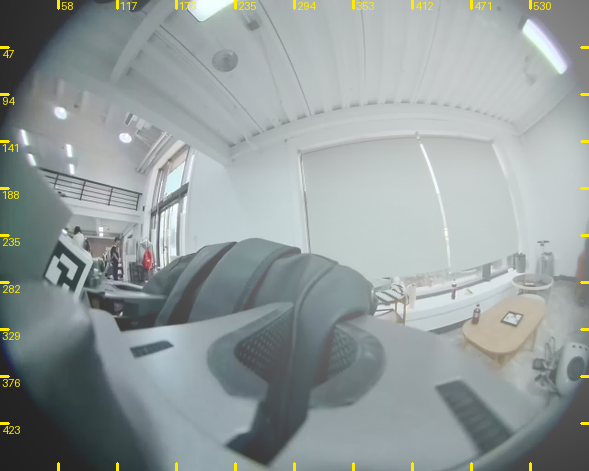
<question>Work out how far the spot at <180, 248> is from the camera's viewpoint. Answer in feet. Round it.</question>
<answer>About 9ft.</answer>
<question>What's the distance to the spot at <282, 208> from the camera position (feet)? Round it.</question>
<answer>Roughly 6ft.</answer>
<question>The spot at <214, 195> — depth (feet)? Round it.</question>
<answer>It's roughly 7ft from the lens.</answer>
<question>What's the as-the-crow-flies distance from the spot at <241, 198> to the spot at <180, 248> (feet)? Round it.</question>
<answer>Roughly 8ft.</answer>
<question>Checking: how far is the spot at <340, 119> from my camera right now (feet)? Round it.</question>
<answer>5ft, roughly.</answer>
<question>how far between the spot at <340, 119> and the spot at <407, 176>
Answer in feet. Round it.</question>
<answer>About 4ft apart.</answer>
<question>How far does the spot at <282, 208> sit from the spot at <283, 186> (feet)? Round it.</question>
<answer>1ft or so.</answer>
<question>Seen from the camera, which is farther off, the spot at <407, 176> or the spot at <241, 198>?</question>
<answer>The more distant is the spot at <241, 198>.</answer>
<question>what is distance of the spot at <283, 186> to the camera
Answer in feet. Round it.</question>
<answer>I'd say 6ft.</answer>
